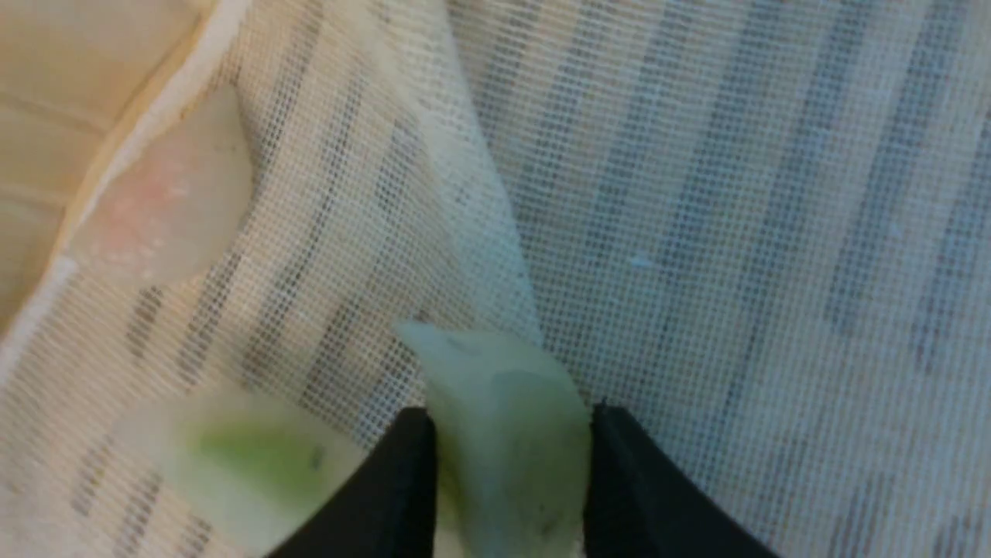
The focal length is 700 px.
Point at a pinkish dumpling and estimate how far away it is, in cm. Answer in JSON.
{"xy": [166, 210], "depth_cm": 12.8}
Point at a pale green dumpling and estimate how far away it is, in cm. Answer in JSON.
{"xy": [492, 380], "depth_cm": 11.5}
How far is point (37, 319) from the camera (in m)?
0.14
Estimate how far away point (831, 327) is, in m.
0.11
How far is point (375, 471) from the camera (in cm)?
9.3
